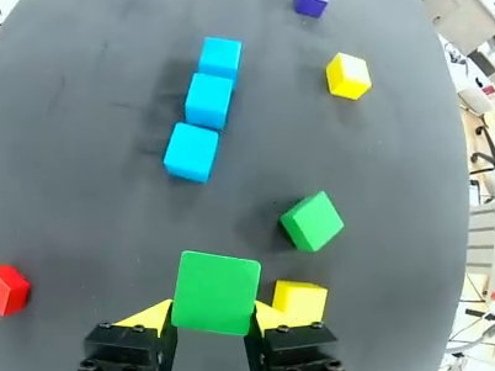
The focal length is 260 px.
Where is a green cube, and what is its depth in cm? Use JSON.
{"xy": [217, 292], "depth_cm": 10.0}
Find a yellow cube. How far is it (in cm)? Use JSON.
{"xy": [299, 301], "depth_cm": 15.9}
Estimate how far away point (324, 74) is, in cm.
21.4
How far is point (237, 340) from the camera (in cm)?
18.3
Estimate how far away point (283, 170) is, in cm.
20.0
